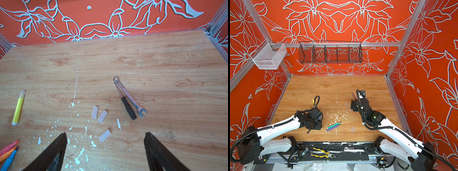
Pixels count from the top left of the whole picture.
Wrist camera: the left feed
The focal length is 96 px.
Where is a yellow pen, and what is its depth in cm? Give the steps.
Pixel: (18, 107)
Endpoints: (14, 125), (23, 90)
Size in pixels = √((23 - 14)² + (125 - 90)²) = 36 px
Actual size ≈ 13.9 cm
Distance from the camera = focal length · actual size / size in pixels = 96 · 13.9 / 36 = 37.1 cm
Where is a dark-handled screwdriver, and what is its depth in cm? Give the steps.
Pixel: (129, 108)
Endpoints: (117, 89), (135, 119)
Size in pixels = √((135 - 117)² + (119 - 89)²) = 35 px
Actual size ≈ 11.5 cm
Distance from the camera = focal length · actual size / size in pixels = 96 · 11.5 / 35 = 31.5 cm
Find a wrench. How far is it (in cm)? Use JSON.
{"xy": [130, 96], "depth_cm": 32.6}
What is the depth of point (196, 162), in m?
0.220
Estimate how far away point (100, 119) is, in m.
0.298
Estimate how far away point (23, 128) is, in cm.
33.2
